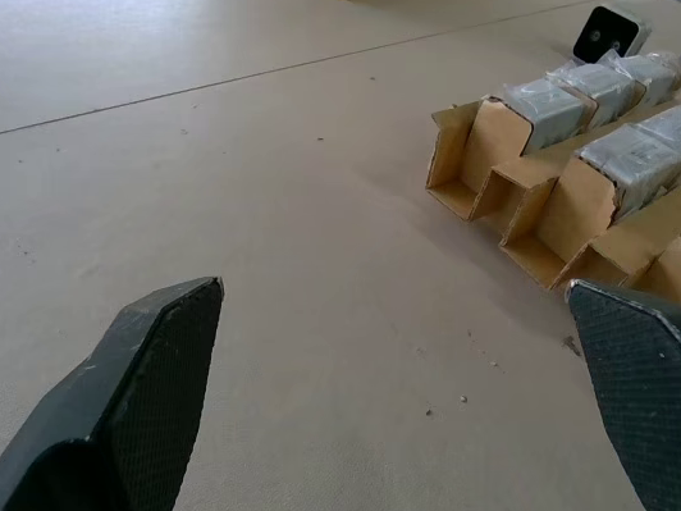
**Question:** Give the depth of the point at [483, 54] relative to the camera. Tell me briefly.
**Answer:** 356 millimetres.

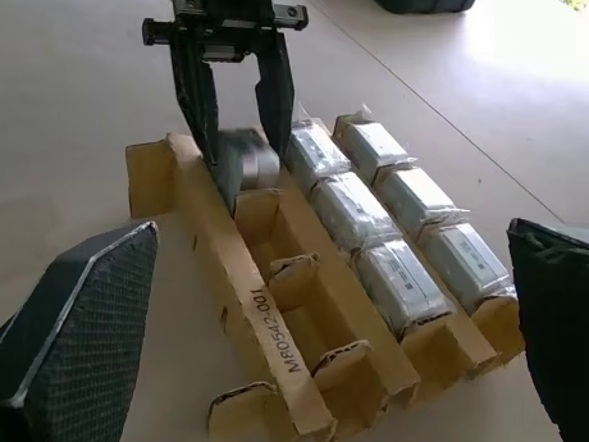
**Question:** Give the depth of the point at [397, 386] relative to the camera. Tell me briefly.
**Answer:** 219 millimetres.

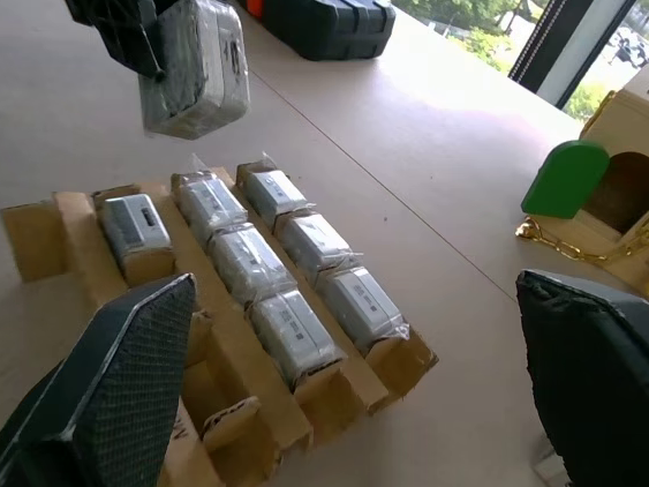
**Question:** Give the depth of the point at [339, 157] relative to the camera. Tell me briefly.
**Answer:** 422 millimetres.

